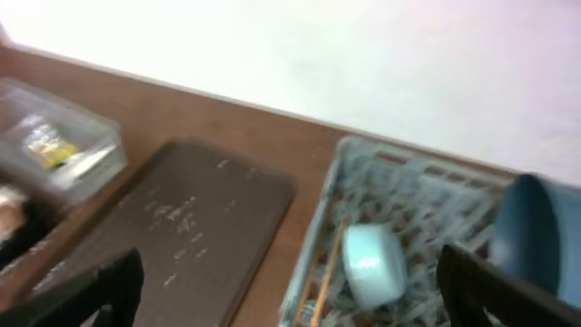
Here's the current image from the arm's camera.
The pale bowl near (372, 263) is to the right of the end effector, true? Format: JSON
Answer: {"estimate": true}
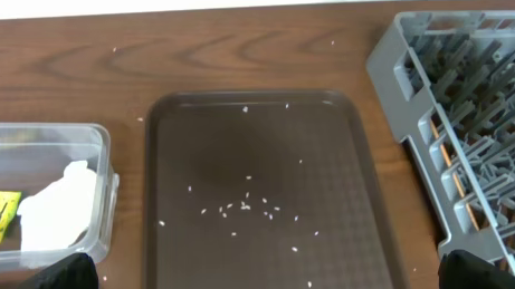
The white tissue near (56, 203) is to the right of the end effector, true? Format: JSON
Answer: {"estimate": false}
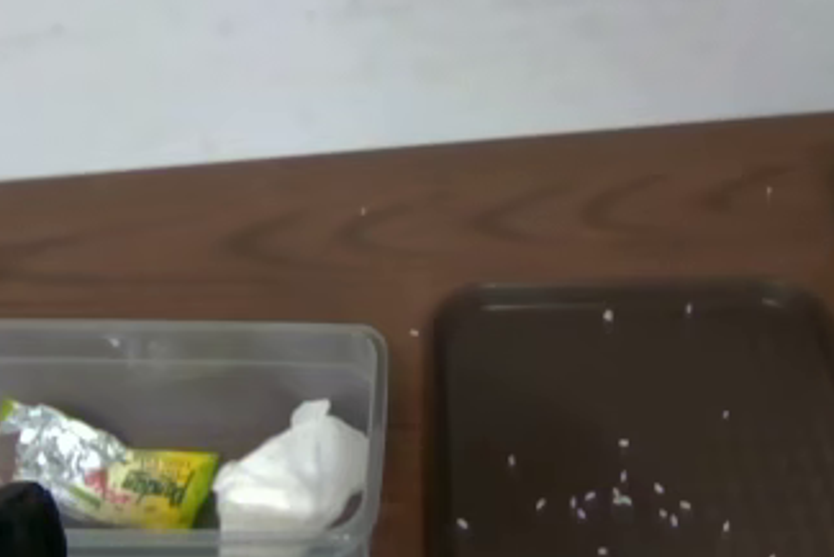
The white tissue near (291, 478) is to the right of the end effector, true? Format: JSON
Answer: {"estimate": false}
